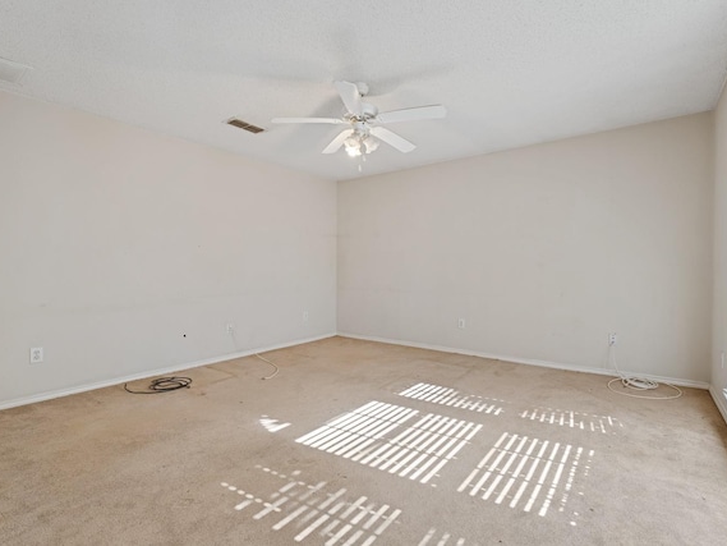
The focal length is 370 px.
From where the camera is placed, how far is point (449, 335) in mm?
4760

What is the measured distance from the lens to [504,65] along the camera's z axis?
249cm

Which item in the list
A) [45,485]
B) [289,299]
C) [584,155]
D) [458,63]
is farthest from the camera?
[289,299]

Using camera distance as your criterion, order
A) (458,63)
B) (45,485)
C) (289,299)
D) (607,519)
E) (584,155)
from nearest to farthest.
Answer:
(607,519) < (45,485) < (458,63) < (584,155) < (289,299)

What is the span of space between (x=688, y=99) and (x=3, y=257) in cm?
554

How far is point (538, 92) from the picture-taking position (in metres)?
2.87

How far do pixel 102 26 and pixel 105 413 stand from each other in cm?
255

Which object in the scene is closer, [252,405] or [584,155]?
[252,405]

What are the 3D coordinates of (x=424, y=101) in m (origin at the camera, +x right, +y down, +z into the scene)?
(0.50, -1.40, 3.02)

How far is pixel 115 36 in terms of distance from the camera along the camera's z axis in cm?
221

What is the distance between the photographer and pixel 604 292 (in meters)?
3.69

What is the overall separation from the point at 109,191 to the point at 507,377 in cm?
417

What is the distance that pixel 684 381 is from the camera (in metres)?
3.29

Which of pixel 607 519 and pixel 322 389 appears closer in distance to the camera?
pixel 607 519

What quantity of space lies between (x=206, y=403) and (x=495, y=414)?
7.41ft

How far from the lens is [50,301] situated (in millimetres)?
3130

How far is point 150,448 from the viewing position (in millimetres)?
2256

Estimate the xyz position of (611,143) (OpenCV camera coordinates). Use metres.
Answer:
(2.46, -1.28, 3.63)

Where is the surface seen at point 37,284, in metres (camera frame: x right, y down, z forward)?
(-2.64, 0.09, 3.07)

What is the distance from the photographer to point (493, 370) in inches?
153

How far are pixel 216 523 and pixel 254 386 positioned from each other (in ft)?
6.10

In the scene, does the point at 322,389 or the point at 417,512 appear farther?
the point at 322,389

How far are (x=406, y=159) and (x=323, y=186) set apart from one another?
60.4 inches
